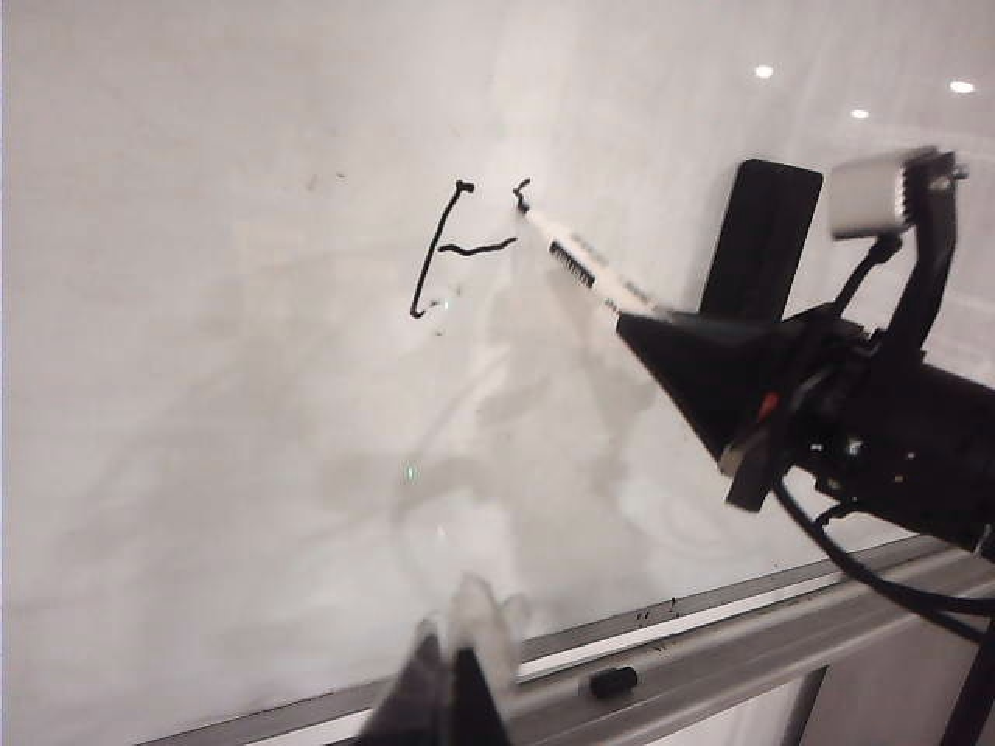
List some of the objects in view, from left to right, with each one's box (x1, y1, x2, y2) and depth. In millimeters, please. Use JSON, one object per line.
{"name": "whiteboard", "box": [3, 0, 995, 746], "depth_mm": 307}
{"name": "black whiteboard eraser", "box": [589, 667, 639, 699], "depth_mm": 492}

